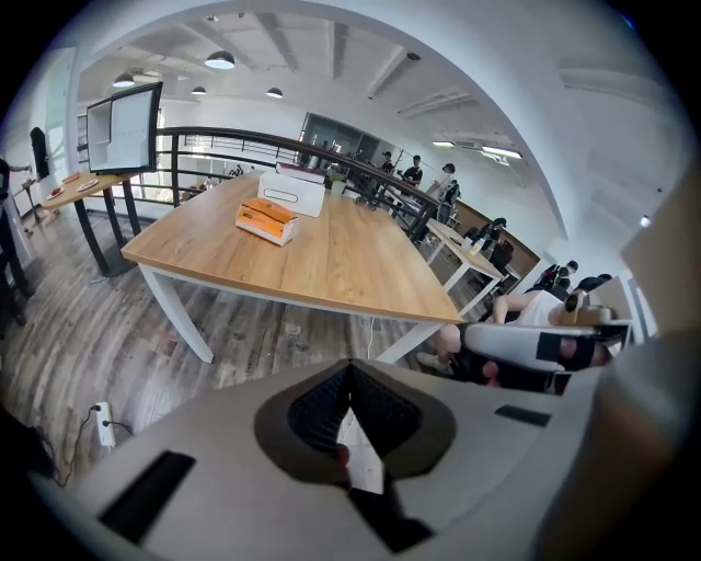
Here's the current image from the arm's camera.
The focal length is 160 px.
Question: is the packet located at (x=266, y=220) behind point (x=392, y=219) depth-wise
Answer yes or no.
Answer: No.

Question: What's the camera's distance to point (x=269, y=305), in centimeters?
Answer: It's about 110 centimeters away.

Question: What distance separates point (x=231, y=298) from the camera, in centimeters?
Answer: It's 100 centimeters away.

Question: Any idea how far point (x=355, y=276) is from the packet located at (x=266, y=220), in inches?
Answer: About 11 inches, straight-line.

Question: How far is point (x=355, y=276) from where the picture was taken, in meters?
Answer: I'd say 0.44 meters.

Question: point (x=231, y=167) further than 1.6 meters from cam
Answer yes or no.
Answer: Yes.

